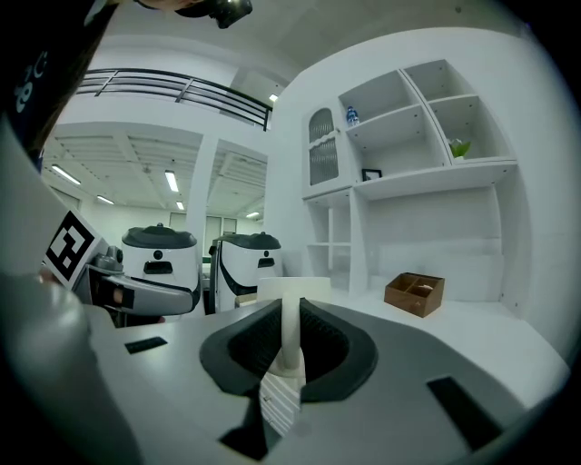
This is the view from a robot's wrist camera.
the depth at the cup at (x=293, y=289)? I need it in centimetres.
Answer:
11.7 cm.
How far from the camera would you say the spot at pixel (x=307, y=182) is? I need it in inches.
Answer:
Roughly 29.2 in.
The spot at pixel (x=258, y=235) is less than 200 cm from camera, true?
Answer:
yes
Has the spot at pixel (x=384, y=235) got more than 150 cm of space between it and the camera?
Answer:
no
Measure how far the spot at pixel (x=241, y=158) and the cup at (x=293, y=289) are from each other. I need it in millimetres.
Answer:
Straight line: 2681 mm.
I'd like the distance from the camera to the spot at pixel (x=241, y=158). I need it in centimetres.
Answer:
About 222.7 cm.
